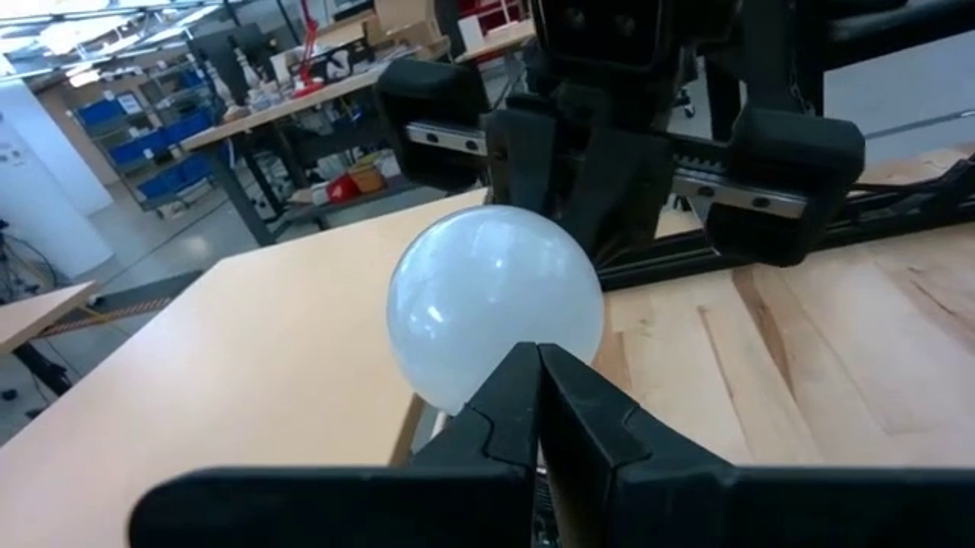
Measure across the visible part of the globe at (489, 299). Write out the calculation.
Physical size ≈ 5.9 cm
Edges: (389, 339), (589, 260)
Size in pixels = √((589 − 389)² + (339 − 260)²) = 215 px
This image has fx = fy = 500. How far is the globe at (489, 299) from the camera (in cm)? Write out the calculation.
Depth = focal length × physical size / size in pixels = 500 × 5.9 / 215 = 13.7 cm
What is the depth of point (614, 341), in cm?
52.6
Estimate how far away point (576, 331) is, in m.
0.13
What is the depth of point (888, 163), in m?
0.63
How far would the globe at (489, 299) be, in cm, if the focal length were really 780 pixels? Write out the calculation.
Depth = focal length × physical size / size in pixels = 780 × 5.9 / 215 = 21.4 cm
